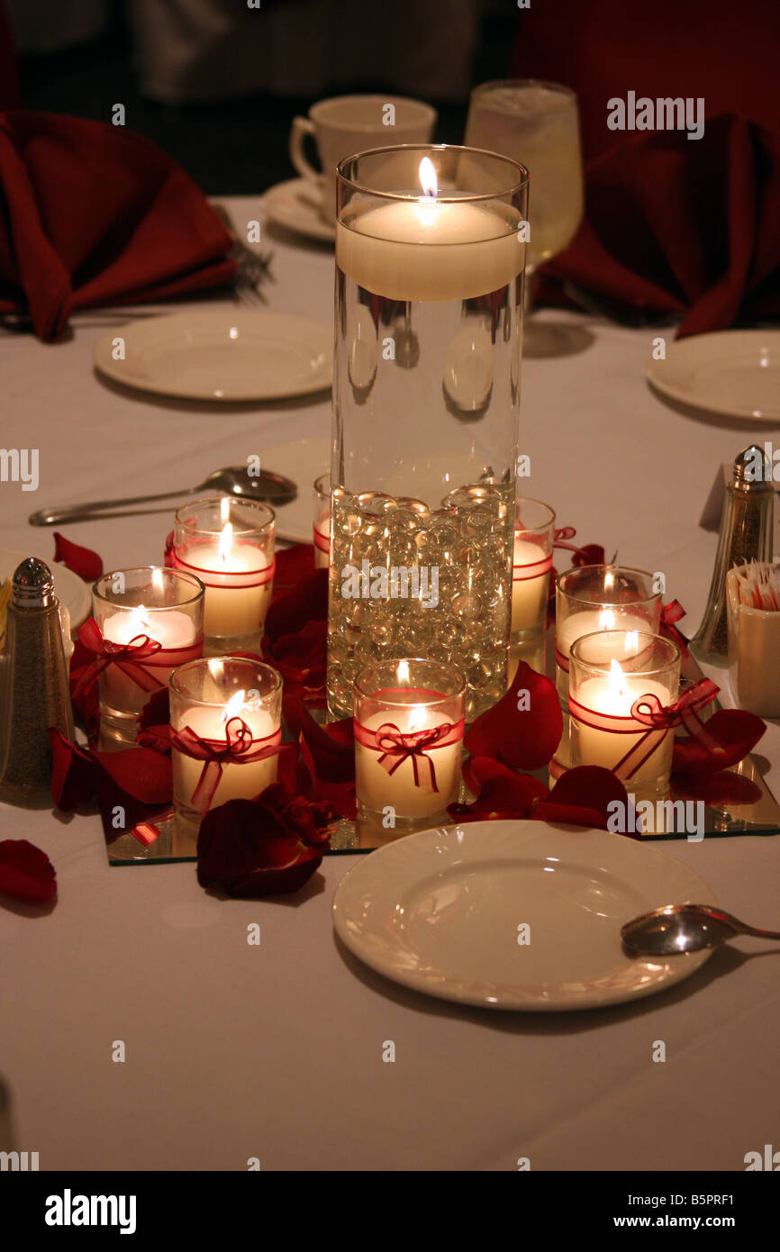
Ranking the glass votive holder near (407, 741) and the wine glass near (541, 151) by depth, the farther comes out as the wine glass.
Ranking the silver spoon near (208, 486) and the white wax candle near (430, 248) by depth, the farther comes out as the silver spoon.
Ranking the white dinner plate near (498, 893) and the spot at pixel (240, 541) by depth, the farther comes out as the spot at pixel (240, 541).
Ranking the tall glass cylinder vase near (423, 414) and the spot at pixel (559, 62) by depth, the farther comes out as the spot at pixel (559, 62).
